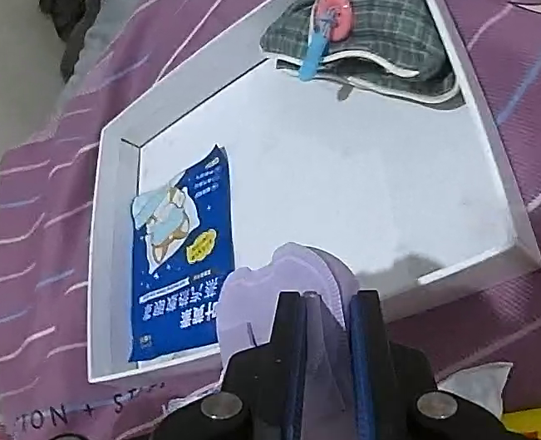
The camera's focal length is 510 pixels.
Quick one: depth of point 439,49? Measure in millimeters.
Approximately 194 mm
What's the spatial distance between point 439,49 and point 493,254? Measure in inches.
Approximately 3.6 in
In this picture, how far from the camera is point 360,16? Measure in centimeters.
Approximately 21.7 cm
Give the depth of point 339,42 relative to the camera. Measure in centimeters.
Approximately 23.1 cm
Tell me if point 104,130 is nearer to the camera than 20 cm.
No
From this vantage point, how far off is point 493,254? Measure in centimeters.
Approximately 15.3 cm
